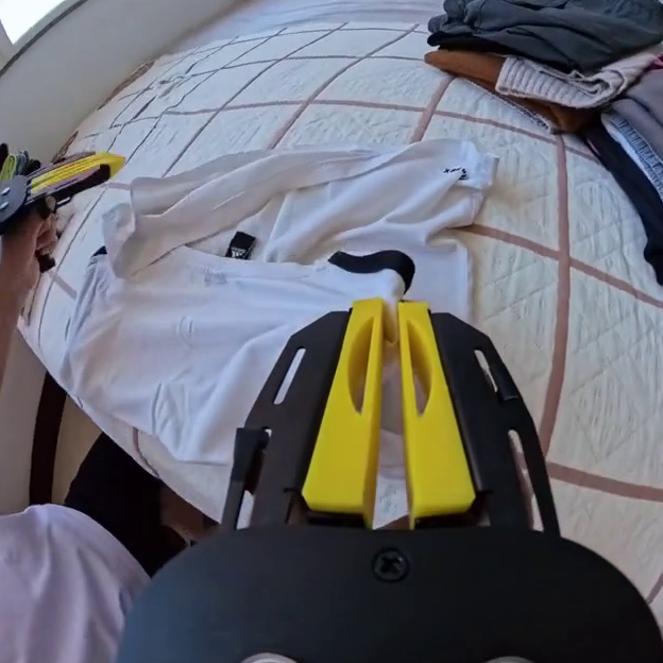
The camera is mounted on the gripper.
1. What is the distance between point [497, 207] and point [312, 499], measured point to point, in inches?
11.4 inches
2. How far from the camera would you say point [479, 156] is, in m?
0.241 meters
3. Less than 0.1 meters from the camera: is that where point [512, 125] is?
No
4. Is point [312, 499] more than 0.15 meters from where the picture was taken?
No
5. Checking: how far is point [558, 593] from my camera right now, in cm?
2.9 centimeters
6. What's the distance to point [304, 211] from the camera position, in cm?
27.9 centimeters
